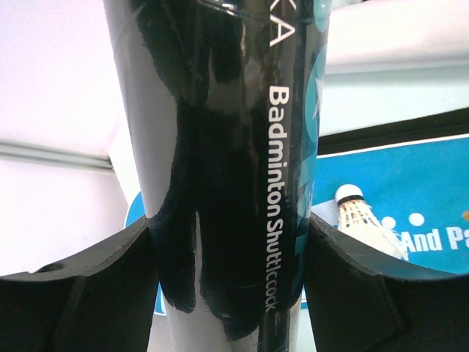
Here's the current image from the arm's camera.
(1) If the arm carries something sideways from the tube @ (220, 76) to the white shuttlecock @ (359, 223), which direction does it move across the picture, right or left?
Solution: right
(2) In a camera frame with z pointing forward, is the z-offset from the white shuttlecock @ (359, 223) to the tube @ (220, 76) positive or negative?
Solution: negative
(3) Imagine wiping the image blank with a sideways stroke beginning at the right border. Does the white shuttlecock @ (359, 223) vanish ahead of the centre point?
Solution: yes
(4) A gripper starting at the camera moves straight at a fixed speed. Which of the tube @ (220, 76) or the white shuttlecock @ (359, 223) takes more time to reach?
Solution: the white shuttlecock
